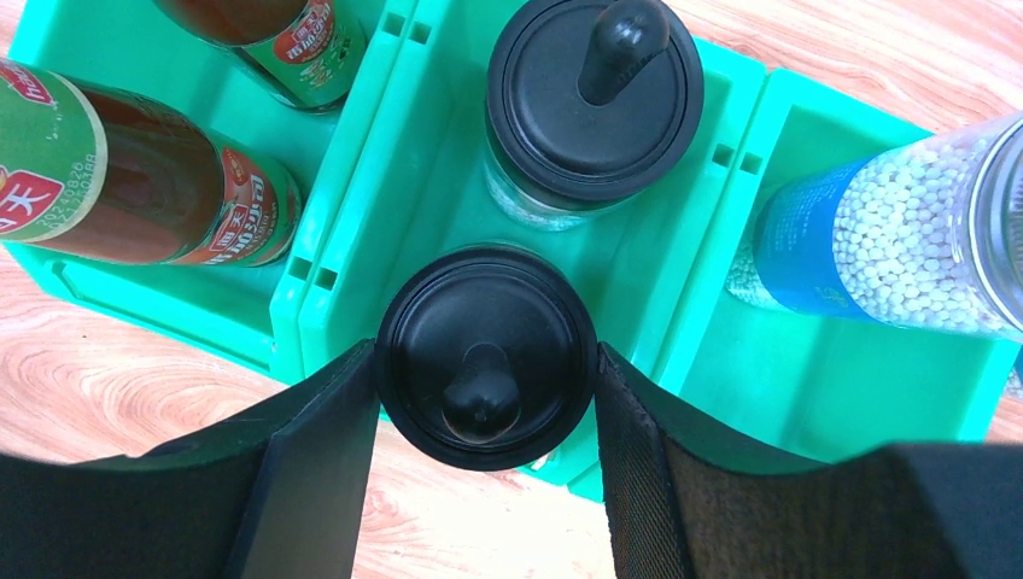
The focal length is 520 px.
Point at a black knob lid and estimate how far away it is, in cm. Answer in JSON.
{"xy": [480, 409], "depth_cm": 10.2}
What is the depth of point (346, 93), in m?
0.234
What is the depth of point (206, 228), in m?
0.167
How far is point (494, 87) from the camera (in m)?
0.143
